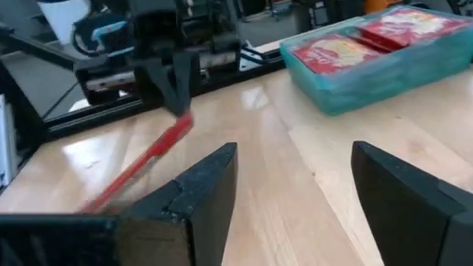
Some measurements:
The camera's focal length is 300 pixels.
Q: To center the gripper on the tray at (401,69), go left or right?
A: Right
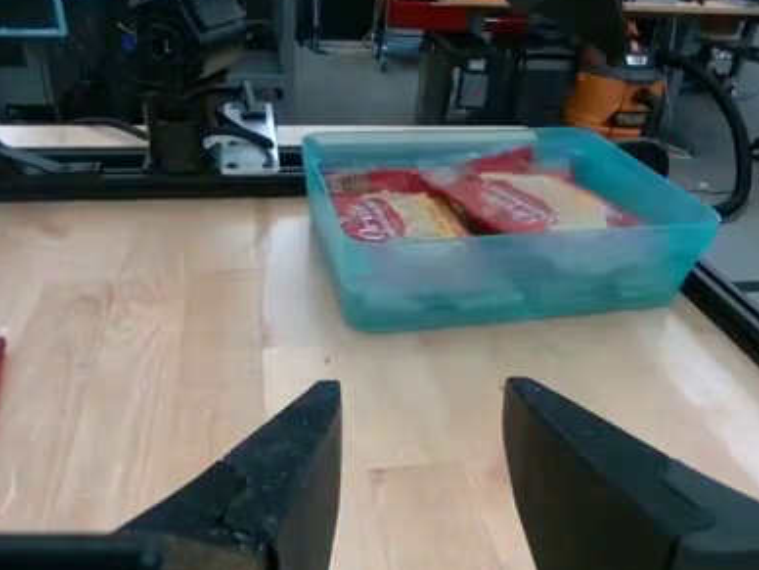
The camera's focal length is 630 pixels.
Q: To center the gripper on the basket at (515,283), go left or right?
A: Right
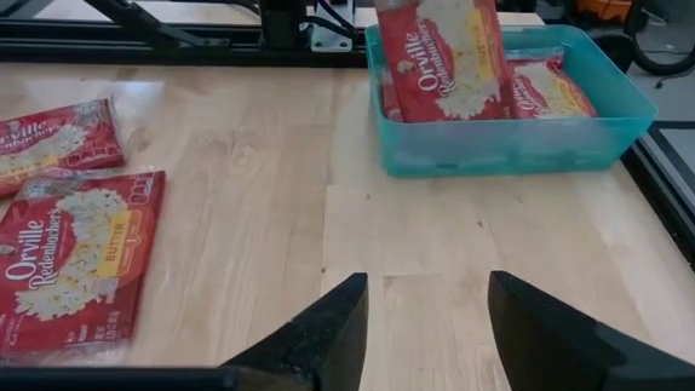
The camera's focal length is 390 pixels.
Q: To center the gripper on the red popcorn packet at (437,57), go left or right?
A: Right
